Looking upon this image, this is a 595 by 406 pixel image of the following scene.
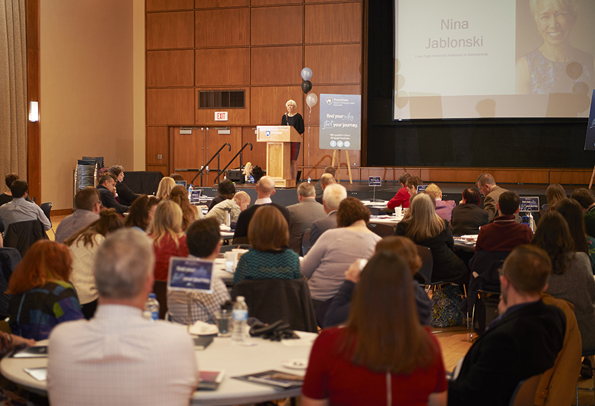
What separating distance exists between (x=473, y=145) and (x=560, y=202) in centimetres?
1037

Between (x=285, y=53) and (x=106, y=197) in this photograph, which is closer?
(x=106, y=197)

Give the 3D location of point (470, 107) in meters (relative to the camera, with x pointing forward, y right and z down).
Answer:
(13.05, 4.09, -2.27)

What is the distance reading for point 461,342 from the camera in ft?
16.0

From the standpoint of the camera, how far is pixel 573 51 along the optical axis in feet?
39.7

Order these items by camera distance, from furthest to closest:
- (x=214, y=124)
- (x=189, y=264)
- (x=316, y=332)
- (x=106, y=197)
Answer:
(x=214, y=124) > (x=106, y=197) > (x=316, y=332) > (x=189, y=264)

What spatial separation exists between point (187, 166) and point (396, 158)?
5665 millimetres

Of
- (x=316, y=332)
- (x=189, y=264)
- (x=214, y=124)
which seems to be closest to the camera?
(x=189, y=264)

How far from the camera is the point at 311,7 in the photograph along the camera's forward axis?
13.9 metres

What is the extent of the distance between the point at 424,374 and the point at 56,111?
43.7 feet

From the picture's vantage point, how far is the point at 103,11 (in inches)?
568

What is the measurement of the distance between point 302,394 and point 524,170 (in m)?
12.4

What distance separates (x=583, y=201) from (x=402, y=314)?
435 centimetres

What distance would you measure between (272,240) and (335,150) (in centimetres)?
942

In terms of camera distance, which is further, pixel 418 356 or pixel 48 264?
pixel 48 264

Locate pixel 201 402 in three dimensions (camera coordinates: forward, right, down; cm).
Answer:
(177, -31, 64)

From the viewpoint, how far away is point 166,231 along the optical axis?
3568 millimetres

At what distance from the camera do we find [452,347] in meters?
4.72

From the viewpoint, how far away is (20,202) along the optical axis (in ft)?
20.2

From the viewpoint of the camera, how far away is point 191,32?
14.8 meters

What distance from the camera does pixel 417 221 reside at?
4.95 meters

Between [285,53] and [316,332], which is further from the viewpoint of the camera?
[285,53]

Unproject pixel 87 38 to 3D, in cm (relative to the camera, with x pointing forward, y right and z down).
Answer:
(1399, -533, -417)
